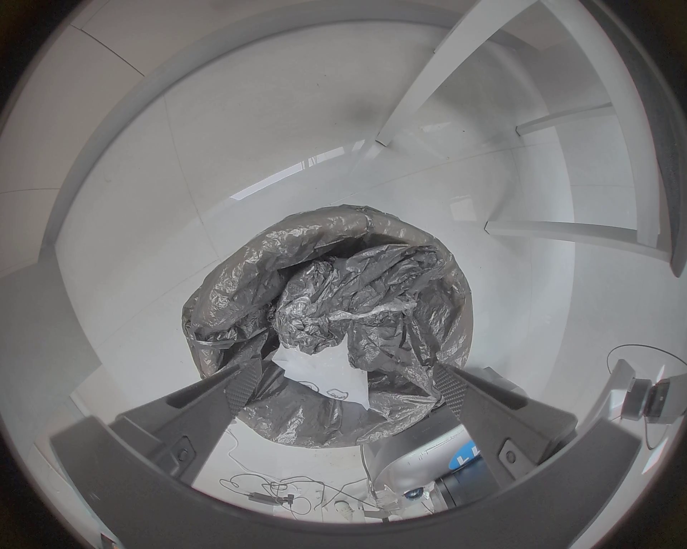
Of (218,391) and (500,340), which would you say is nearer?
(218,391)

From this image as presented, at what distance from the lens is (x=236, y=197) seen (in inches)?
12.02

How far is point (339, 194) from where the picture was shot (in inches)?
13.07

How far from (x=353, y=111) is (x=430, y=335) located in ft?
1.343

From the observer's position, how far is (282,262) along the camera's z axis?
99 mm

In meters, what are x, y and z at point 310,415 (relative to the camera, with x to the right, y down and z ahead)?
(-0.033, 0.140, 0.154)

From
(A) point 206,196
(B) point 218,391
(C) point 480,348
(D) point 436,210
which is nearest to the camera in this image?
(B) point 218,391

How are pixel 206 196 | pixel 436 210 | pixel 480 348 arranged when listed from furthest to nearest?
pixel 480 348 → pixel 436 210 → pixel 206 196

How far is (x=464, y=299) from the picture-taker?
127mm

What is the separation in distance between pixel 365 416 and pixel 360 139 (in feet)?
1.437

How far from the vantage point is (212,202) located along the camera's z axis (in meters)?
0.299

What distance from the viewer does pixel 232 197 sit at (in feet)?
0.996

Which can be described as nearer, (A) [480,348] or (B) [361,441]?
(B) [361,441]

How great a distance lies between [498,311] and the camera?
46.5 cm

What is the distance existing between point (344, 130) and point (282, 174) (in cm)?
14.8

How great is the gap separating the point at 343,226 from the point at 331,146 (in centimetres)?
30.1

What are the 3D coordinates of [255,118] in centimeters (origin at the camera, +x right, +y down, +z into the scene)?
(-17.1, -30.3, 27.2)

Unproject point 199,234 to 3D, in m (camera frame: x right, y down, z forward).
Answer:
(-0.286, -0.079, 0.308)

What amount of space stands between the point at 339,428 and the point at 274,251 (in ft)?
0.596

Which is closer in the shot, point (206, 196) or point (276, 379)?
point (276, 379)

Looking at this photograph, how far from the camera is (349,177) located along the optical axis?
32.6 centimetres

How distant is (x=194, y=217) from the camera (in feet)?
0.980

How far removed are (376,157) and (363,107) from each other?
114 mm
